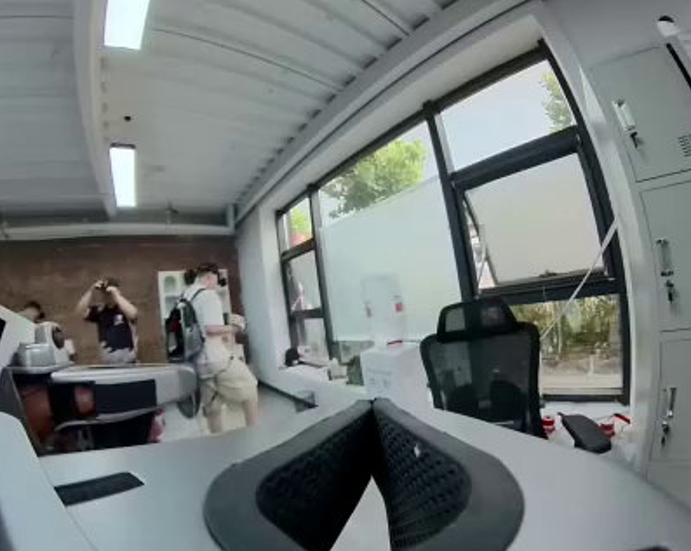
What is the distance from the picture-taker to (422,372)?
1.586m

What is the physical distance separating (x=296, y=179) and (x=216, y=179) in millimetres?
1160

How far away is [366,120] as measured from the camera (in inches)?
76.32

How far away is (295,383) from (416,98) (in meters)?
3.231

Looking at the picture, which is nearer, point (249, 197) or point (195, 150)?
point (195, 150)

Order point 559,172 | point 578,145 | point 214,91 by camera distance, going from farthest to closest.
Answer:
1. point 214,91
2. point 559,172
3. point 578,145

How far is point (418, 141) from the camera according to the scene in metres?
1.926

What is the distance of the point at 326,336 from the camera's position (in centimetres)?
294.8

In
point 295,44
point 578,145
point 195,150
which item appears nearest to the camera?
point 578,145

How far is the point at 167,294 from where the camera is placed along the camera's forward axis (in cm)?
337.3

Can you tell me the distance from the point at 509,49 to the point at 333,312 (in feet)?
9.121

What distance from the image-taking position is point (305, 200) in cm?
325.3

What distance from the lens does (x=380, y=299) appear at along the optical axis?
5.187ft

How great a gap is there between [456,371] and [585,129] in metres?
1.447

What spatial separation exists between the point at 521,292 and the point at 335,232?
6.328 feet

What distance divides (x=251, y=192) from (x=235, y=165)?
63.0 centimetres

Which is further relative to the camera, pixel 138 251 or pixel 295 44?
pixel 138 251

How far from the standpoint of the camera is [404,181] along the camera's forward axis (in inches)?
81.43

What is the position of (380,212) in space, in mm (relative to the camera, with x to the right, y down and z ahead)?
(306, -560, 2278)

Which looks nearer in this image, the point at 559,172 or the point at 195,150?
the point at 559,172

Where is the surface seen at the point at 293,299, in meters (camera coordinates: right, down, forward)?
(-0.719, 0.334, 3.575)

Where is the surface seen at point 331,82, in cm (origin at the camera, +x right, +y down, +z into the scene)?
(-13.8, -155.0, 183.0)

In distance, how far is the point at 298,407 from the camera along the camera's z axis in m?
2.803
